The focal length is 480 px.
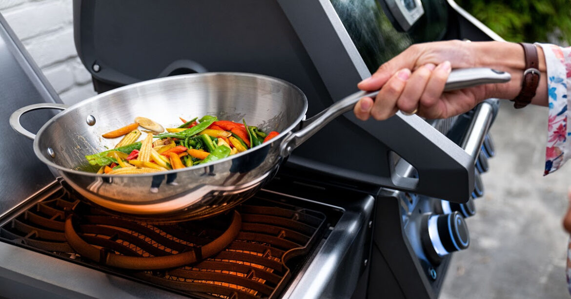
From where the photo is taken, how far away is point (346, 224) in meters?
0.76

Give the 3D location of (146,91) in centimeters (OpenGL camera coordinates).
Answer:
(-24, 10, -84)

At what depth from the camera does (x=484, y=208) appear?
96.8 inches

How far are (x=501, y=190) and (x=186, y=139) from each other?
2.26m

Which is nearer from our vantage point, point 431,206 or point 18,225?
point 18,225

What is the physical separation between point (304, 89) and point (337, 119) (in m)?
0.08

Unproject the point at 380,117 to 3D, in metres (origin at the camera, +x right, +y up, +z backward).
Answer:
(0.13, 0.04, -0.68)

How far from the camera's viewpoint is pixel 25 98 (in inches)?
36.7

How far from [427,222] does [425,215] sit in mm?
27

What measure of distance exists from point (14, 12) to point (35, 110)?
0.48 meters

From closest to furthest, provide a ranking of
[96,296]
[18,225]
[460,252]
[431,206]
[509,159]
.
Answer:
1. [96,296]
2. [18,225]
3. [431,206]
4. [460,252]
5. [509,159]

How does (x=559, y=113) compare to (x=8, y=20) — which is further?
(x=8, y=20)

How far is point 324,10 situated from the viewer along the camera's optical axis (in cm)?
73

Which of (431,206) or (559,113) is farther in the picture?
(431,206)

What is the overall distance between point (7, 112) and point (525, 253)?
6.81ft

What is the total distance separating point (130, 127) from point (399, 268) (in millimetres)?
540

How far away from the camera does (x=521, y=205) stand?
8.08ft

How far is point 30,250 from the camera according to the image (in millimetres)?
714

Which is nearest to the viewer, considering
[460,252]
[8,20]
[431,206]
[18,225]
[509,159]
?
[18,225]

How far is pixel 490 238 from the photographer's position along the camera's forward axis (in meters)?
2.23

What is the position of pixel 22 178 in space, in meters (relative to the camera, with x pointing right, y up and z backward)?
(-0.47, -0.05, -0.86)

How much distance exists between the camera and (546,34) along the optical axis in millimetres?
3344

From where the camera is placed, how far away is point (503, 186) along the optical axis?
2.63 metres
